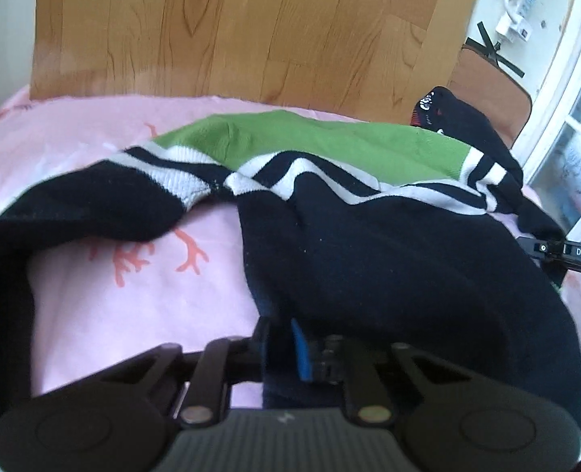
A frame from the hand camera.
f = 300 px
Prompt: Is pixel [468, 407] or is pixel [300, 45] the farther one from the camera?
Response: pixel [300, 45]

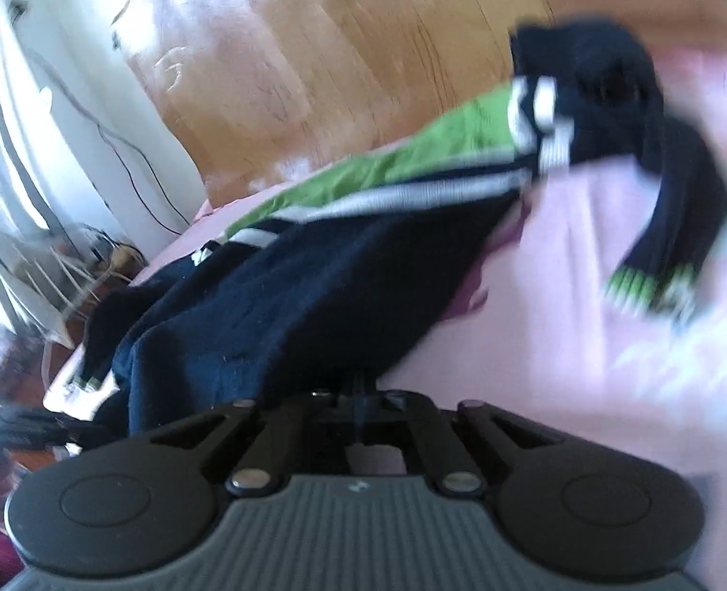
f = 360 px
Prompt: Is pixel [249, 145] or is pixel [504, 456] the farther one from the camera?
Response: pixel [249, 145]

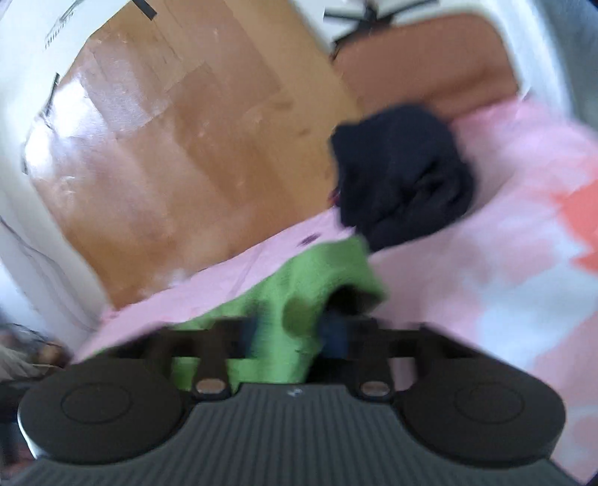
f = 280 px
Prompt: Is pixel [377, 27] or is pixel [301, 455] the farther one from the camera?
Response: pixel [377, 27]

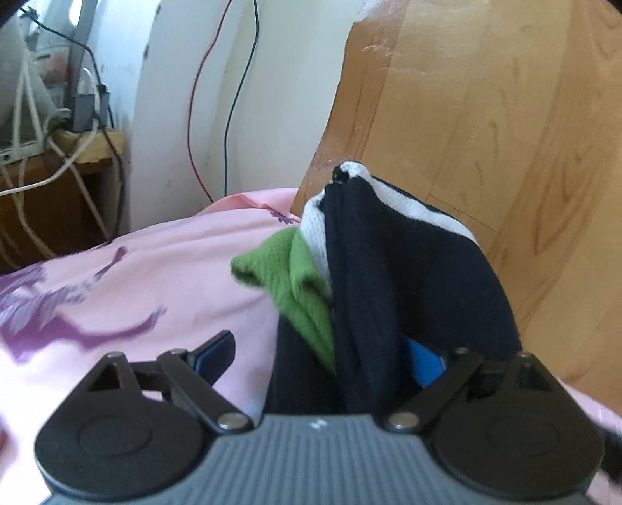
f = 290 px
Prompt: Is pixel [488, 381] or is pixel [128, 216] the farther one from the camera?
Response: pixel [128, 216]

